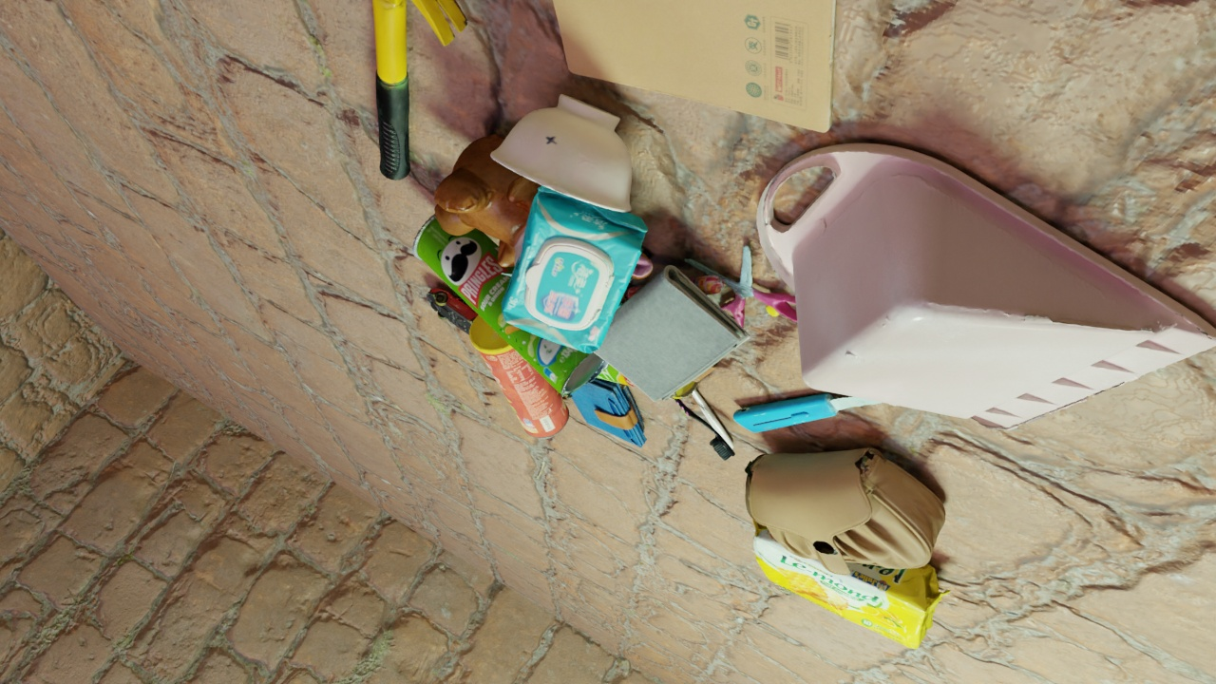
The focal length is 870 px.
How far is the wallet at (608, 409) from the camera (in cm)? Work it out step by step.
Edges: (570, 396), (644, 431)
True span across the view ~ 10.5 cm
Span in the image = sqrt((644 - 570)**2 + (431 - 396)**2) = 82 px
Depth = focal length * true span / span in the image = 870 * 10.5 / 82 = 111.4 cm
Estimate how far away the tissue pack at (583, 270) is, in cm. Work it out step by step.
Edges: (592, 204), (550, 341)
True span across the view ~ 11.7 cm
Span in the image = sqrt((592 - 550)**2 + (341 - 204)**2) = 143 px
Depth = focal length * true span / span in the image = 870 * 11.7 / 143 = 71.2 cm
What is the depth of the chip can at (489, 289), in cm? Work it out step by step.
Edges: (425, 222), (578, 365)
True span across the view ~ 21.7 cm
Span in the image = sqrt((578 - 425)**2 + (365 - 222)**2) = 209 px
Depth = focal length * true span / span in the image = 870 * 21.7 / 209 = 90.3 cm
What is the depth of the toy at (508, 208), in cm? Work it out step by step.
Edges: (474, 140), (642, 279)
True span across the view ~ 19.6 cm
Span in the image = sqrt((642 - 474)**2 + (279 - 140)**2) = 218 px
Depth = focal length * true span / span in the image = 870 * 19.6 / 218 = 78.2 cm
